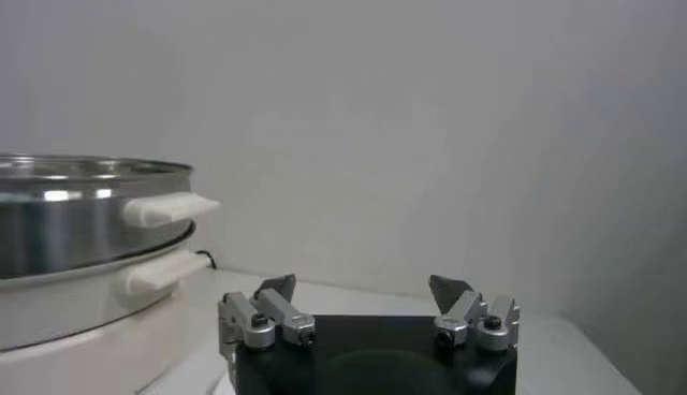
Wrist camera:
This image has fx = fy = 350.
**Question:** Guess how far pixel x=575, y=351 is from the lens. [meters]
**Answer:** 0.480m from the camera.

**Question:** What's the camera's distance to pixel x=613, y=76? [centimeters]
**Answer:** The depth is 54.3cm.

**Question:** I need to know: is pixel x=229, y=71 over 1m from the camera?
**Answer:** no

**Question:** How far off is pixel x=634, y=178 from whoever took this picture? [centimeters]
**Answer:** The camera is 55.8cm from pixel x=634, y=178.

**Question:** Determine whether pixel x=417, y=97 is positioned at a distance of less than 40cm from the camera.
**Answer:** no

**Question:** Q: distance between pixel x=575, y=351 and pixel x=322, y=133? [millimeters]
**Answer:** Estimated: 510mm.

